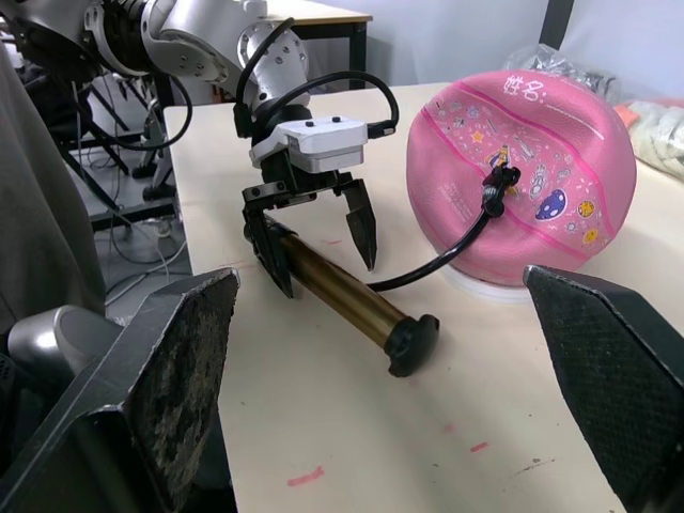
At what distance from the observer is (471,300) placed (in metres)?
0.329

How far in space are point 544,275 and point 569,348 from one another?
18mm

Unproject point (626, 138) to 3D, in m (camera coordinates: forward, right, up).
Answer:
(0.265, 0.181, 0.071)

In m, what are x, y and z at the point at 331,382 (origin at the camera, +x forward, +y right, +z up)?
(0.267, -0.007, -0.083)

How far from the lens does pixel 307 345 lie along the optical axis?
0.952ft

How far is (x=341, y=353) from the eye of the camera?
286 millimetres

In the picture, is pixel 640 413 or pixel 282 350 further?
pixel 282 350

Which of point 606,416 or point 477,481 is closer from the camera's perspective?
point 606,416

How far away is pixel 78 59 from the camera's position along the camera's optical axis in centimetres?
31.6

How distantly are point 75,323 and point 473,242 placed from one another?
0.355 meters

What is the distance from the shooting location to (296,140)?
9.87 inches

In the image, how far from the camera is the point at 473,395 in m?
0.258

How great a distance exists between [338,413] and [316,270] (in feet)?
0.344

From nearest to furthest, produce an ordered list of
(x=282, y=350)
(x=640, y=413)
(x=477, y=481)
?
(x=640, y=413), (x=477, y=481), (x=282, y=350)

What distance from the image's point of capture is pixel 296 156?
26.4 centimetres

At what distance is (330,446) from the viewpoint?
0.233 m

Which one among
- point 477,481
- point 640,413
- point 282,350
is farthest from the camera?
point 282,350

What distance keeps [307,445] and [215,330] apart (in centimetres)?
17.3

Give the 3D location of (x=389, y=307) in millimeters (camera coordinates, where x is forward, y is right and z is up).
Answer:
(280, 31, -37)

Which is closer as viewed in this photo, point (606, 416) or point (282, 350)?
point (606, 416)

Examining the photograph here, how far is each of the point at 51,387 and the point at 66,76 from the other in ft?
0.812

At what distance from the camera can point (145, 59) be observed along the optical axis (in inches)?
12.59
